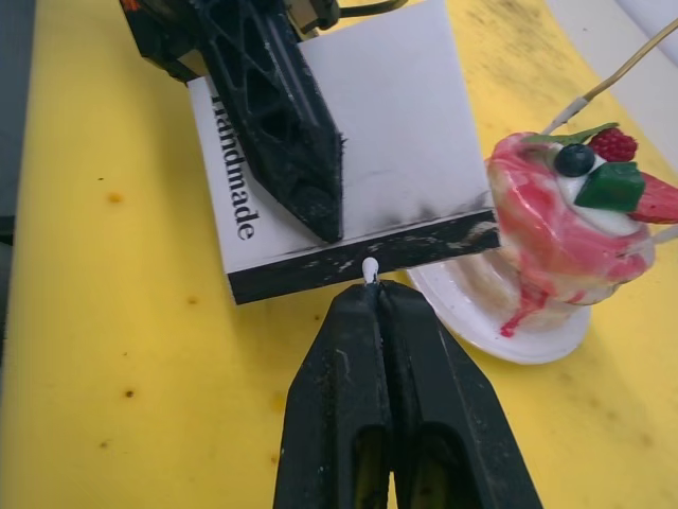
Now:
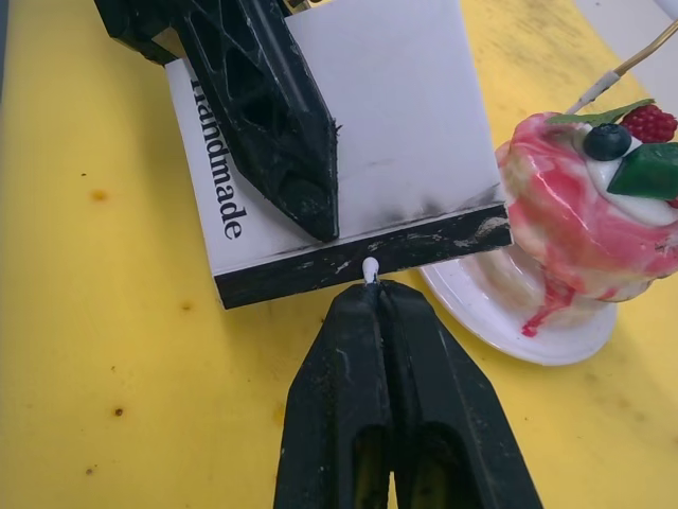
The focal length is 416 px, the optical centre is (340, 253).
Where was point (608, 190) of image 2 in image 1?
[575, 203]
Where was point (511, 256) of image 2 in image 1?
[490, 261]
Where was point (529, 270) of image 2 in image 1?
[506, 275]
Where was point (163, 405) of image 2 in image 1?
[170, 389]
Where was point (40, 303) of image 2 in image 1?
[60, 295]
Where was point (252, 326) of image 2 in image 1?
[252, 320]
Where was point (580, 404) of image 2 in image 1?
[554, 401]
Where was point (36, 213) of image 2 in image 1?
[57, 214]
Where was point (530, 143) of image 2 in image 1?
[507, 160]
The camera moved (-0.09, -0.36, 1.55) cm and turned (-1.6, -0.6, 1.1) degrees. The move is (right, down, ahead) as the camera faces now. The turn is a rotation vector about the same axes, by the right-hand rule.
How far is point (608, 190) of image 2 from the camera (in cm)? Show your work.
Same point in image 1: (575, 203)
Lens distortion: small
With the camera's turn undone = (575, 203) rotated by (1.6, 0.6, -1.1) degrees = (581, 186)
Shift in x = 581 - 608 = -27 px
Pixels from centre = 581 - 340 = 241 px
Depth = (focal length * move right - pixels from centre * move ahead) / shift = (416 * (-0.09) - 241 * 1.55) / (-27) = (-37.44 - 373.55) / (-27) = -410.99 / (-27) = 15.2 cm
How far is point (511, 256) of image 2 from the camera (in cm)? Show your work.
Same point in image 1: (490, 261)
Lens distortion: small
With the camera's turn undone = (490, 261) rotated by (1.6, 0.6, -1.1) degrees = (495, 246)
Shift in x = 495 - 511 = -16 px
Pixels from centre = 495 - 340 = 155 px
Depth = (focal length * move right - pixels from centre * move ahead) / shift = (416 * (-0.09) - 155 * 1.55) / (-16) = (-37.44 - 240.25) / (-16) = -277.69 / (-16) = 17.4 cm
